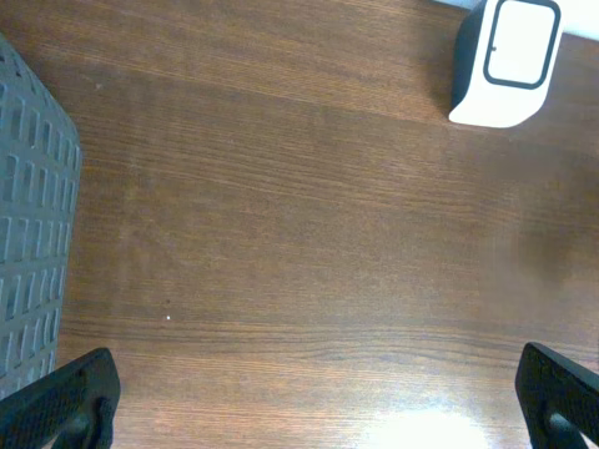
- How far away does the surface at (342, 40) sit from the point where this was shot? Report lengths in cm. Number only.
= 45.4
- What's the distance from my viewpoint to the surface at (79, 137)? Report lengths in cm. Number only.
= 41.1
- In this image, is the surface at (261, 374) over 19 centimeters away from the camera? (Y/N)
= Y
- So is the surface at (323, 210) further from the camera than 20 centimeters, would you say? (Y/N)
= Y
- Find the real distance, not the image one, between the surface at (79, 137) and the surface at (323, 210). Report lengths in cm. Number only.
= 25.6
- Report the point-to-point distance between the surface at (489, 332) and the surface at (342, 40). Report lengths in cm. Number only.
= 37.6
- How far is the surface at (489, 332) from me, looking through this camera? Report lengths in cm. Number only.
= 45.9
